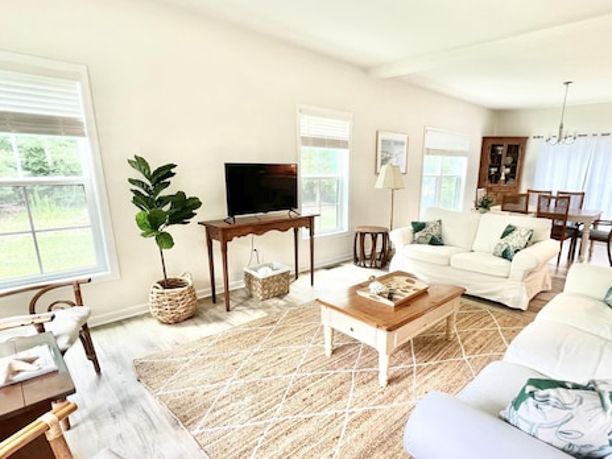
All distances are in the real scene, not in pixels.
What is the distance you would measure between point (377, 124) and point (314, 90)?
116 centimetres

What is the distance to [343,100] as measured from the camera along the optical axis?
14.1 ft

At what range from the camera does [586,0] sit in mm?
2401

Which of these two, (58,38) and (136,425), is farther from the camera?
(58,38)

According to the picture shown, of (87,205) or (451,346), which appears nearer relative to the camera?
(451,346)

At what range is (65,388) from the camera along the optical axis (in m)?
1.29

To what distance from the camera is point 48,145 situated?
9.01 feet

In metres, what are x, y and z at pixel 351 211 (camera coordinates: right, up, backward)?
(0.66, 0.23, -4.67)

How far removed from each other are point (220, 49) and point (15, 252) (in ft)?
7.58

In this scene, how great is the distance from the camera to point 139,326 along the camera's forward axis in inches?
116

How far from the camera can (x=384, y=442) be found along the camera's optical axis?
1588 millimetres

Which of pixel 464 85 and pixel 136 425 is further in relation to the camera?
pixel 464 85

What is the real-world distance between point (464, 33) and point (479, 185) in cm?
447

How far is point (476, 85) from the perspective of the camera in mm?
5024

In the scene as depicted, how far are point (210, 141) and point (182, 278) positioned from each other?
1289mm

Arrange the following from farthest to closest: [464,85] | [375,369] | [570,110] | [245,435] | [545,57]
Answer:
[570,110], [464,85], [545,57], [375,369], [245,435]

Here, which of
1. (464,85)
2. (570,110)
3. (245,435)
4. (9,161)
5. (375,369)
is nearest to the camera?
(245,435)

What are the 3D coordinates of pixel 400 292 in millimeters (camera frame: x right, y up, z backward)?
(678, -448, -2317)

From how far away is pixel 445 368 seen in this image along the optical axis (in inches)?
84.7

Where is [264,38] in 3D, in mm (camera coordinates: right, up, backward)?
(-370, 1852, -3554)

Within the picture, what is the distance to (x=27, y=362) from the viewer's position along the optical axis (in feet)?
4.72

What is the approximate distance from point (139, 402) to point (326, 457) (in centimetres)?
114

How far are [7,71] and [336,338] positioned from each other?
283 cm
